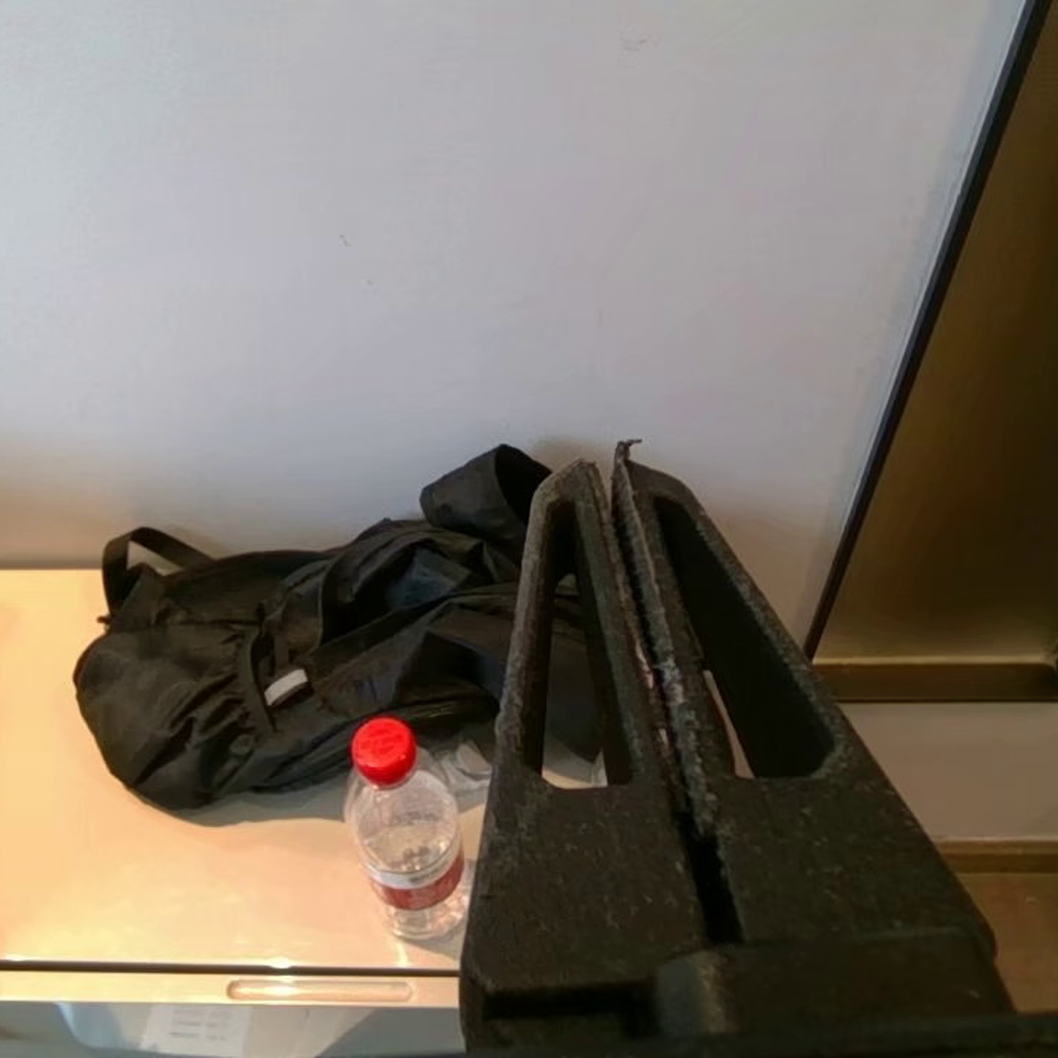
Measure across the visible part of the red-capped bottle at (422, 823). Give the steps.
Physical size ≈ 5.6 cm
Endpoints: (359, 846), (459, 811)
Size in pixels = sqrt((459 - 359)^2 + (846 - 811)^2) = 106 px
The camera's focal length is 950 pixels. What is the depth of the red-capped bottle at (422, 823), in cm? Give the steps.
Depth = focal length * physical size / size in pixels = 950 * 5.6 / 106 = 50.2 cm
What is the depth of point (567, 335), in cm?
64.0
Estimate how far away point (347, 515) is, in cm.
78.1
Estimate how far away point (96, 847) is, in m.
0.659
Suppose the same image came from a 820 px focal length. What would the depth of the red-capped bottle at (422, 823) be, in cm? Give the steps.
Depth = focal length * physical size / size in pixels = 820 * 5.6 / 106 = 43.3 cm
